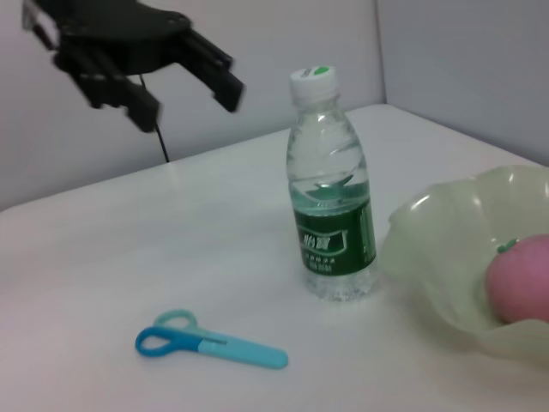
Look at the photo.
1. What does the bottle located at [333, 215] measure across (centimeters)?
I'd say 5.8 cm.
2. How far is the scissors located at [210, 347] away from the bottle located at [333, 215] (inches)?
About 5.1 in.
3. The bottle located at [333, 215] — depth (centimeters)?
Looks like 36.8 cm.
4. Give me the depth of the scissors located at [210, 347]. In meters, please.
The scissors located at [210, 347] sits about 0.377 m away.
